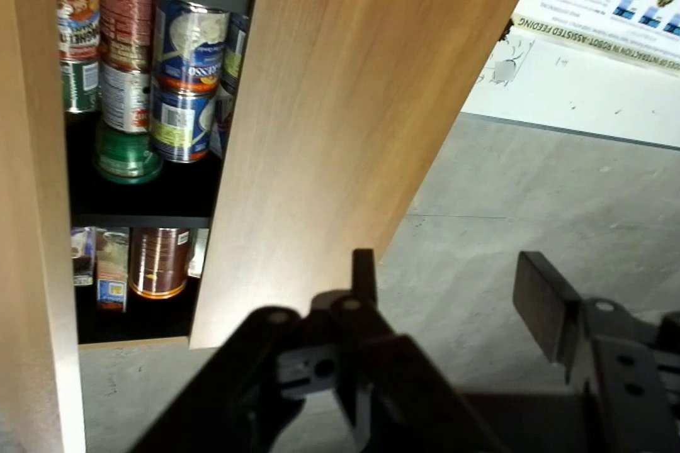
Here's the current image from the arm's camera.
### Trimming the image from the bottom edge upward, which of the green can at column 126, row 161 or the brown can at column 159, row 244 stays visible longer?
The green can

### Cutting away the image from the top down, is the brown can at column 159, row 244 gone before the blue can at column 190, row 24?
No

### In pixel coordinates where y counts downward from the top row, which of the green can at column 126, row 161 or the white-labelled can at column 123, row 83 has the smaller y value?
The white-labelled can

